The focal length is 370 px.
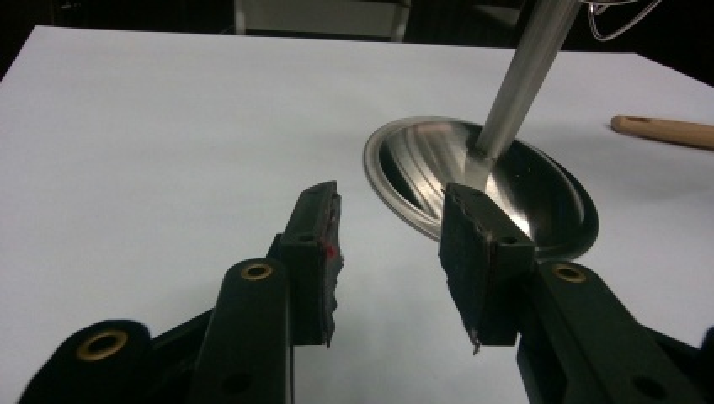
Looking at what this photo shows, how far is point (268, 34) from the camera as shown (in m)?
1.580

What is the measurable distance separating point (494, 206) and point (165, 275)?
0.409 ft

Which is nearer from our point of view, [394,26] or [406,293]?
[406,293]

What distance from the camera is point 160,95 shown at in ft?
0.817

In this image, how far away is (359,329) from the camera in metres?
0.140

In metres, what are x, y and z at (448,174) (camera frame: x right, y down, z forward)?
(0.056, -0.017, 0.224)

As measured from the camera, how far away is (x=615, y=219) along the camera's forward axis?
0.225 m

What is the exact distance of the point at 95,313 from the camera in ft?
0.416

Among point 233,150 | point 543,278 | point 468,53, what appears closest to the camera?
point 543,278

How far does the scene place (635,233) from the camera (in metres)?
0.218

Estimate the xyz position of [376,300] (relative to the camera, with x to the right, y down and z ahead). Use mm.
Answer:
(8, 40, 151)

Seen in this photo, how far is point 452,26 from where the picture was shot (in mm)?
1838

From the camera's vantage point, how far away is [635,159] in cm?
29.9

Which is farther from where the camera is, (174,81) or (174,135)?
(174,81)

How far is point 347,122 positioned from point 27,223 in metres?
0.184

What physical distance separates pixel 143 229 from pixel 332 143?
12.1 centimetres

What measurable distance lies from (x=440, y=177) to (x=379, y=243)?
68 mm

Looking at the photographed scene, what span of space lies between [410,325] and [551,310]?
8.7cm

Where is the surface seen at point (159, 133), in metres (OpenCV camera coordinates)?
(-0.116, -0.040, 0.214)

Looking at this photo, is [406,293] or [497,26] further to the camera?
[497,26]

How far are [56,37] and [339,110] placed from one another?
0.235 meters

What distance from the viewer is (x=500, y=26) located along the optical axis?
5.554ft

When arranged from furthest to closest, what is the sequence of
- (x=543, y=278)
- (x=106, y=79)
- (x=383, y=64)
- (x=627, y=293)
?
(x=383, y=64), (x=106, y=79), (x=627, y=293), (x=543, y=278)
